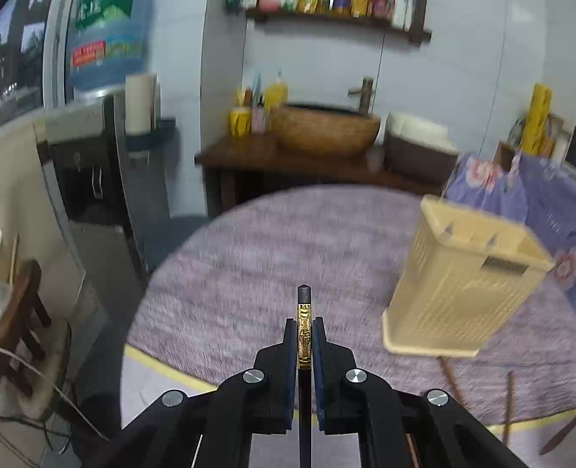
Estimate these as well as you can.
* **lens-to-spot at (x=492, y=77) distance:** 31.1 in
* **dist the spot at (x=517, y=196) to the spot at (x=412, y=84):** 25.4 in
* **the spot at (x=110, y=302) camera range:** 36.6 in
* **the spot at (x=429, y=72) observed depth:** 34.6 in
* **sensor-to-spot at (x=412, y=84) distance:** 36.7 in
